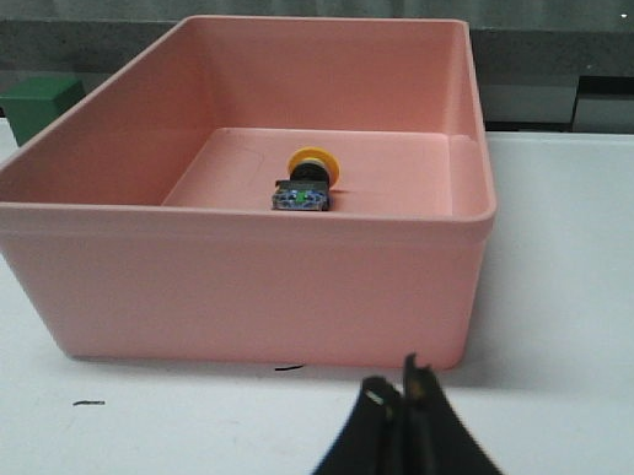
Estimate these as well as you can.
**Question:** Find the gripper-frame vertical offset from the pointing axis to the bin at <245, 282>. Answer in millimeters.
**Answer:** 42 millimeters down

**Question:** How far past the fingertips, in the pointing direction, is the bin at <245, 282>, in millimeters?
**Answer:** Approx. 165 millimeters

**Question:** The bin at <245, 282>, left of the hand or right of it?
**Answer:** Left

